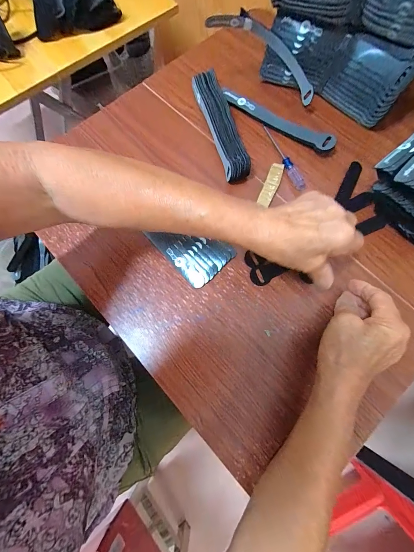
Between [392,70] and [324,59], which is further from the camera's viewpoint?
[324,59]

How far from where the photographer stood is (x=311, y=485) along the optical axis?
0.628 feet

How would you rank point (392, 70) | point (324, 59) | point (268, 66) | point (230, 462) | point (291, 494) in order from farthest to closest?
point (268, 66) > point (324, 59) > point (392, 70) > point (230, 462) > point (291, 494)

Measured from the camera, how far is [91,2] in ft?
1.567

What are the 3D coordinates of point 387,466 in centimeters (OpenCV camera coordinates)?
(31.4, 33.2, 41.9)

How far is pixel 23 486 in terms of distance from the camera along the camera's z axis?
0.176 metres

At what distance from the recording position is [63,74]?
1.554ft

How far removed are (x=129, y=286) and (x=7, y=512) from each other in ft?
0.698

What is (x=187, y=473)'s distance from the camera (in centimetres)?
67.7

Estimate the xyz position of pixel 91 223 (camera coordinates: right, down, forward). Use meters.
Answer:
(-0.106, -0.048, 0.222)

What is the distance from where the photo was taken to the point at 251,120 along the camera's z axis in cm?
38.1

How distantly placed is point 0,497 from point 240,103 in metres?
0.519

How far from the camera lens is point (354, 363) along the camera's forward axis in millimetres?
208

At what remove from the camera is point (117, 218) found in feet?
0.720

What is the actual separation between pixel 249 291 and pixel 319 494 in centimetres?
19.9

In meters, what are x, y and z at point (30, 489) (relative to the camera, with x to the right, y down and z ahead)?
(-0.131, 0.158, 0.178)

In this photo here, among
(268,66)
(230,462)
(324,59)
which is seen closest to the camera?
(230,462)

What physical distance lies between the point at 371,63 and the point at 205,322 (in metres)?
0.404

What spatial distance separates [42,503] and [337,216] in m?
0.329

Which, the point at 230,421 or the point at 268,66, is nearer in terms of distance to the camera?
the point at 230,421

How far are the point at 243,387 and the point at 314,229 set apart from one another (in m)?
0.190

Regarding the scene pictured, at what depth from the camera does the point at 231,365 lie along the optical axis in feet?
0.938

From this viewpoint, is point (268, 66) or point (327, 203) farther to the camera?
point (268, 66)
